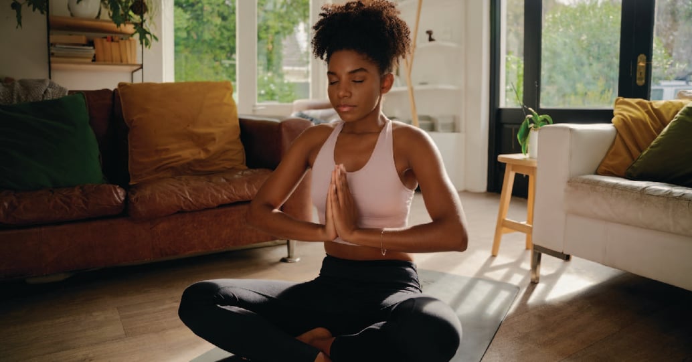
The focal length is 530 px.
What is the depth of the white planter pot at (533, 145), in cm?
269.5
